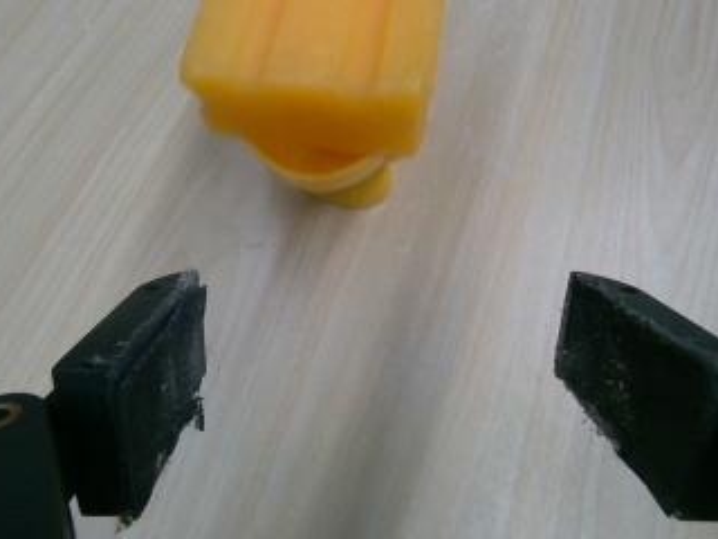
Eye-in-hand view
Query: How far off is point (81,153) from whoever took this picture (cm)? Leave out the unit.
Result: 22.6
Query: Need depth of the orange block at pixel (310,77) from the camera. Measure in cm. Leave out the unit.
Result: 13.0
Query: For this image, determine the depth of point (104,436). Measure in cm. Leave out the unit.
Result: 6.3
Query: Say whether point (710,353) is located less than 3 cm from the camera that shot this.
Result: nope
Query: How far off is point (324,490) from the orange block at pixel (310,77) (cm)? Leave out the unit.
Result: 13.6
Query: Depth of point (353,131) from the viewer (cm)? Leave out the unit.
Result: 13.9
